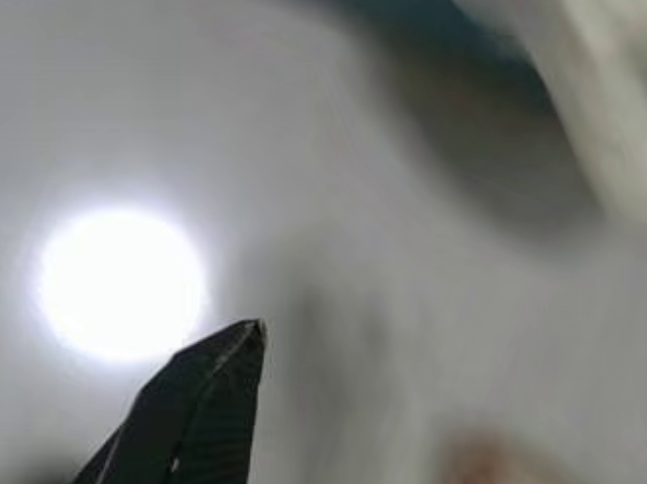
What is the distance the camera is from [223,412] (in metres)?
0.096

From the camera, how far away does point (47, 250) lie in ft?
1.941

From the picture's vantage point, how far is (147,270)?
60.1cm

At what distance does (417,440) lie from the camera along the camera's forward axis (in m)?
0.626

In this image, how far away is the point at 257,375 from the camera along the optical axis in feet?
0.370

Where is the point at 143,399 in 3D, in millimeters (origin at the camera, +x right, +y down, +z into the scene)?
(-20, 18, 93)

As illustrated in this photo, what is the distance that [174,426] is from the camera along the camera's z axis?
85 millimetres

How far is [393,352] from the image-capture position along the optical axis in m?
0.632

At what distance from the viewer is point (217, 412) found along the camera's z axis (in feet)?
0.306

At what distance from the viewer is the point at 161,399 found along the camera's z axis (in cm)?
9.1
